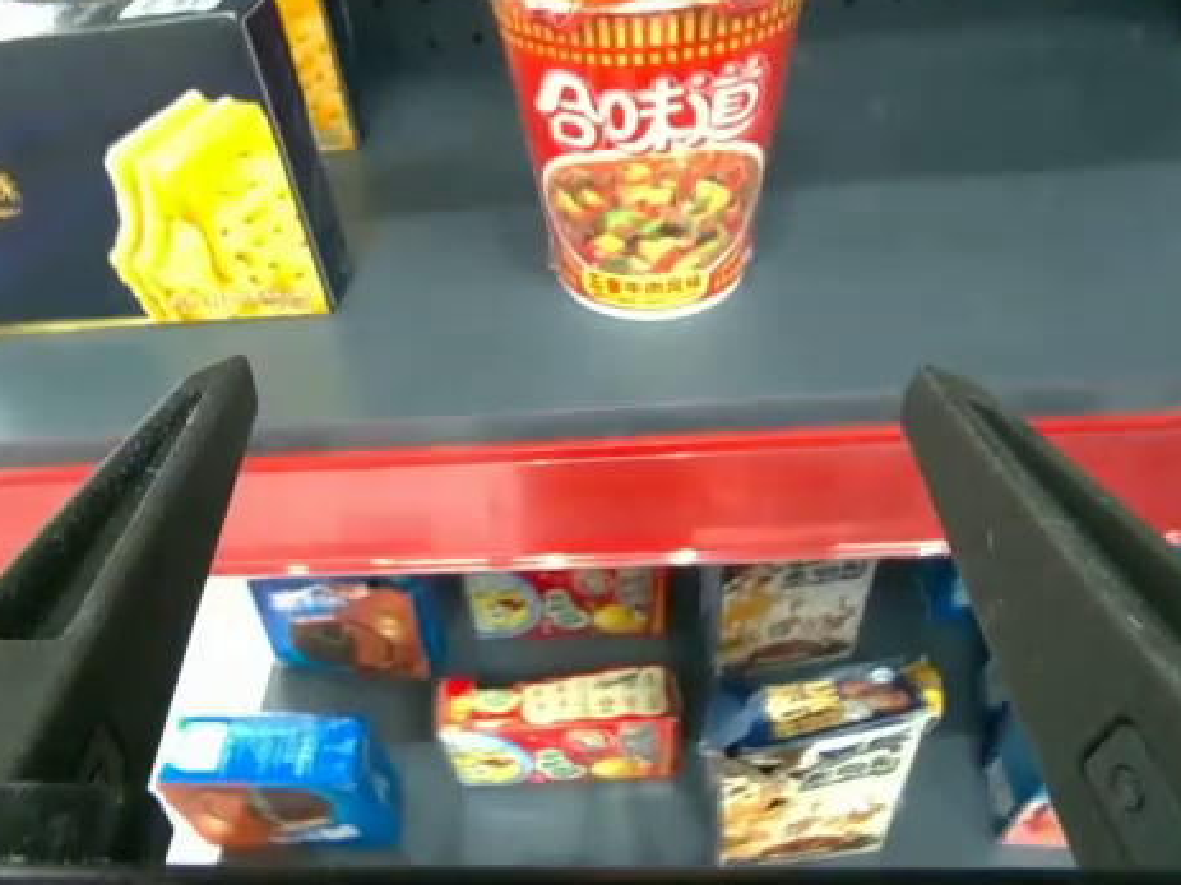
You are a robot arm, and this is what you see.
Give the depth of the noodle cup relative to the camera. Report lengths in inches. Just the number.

8

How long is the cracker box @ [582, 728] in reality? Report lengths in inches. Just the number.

6

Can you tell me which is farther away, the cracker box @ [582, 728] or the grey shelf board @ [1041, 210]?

cracker box

